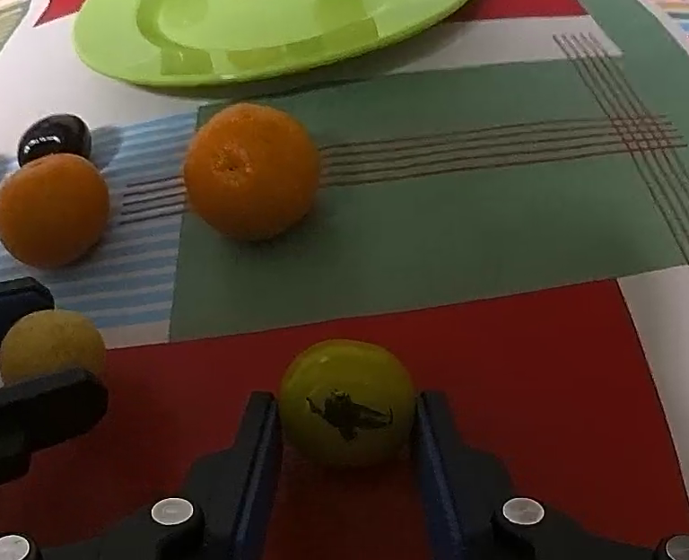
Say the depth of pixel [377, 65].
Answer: 8.7 inches
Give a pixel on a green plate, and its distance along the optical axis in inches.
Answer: [410, 0], 8.8 inches
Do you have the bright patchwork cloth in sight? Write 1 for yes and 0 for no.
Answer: 1
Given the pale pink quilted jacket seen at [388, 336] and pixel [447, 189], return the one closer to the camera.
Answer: not in frame
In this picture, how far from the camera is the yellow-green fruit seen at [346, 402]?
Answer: 4.2 inches
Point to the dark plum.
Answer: [54, 138]
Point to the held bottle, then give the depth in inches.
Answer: not visible
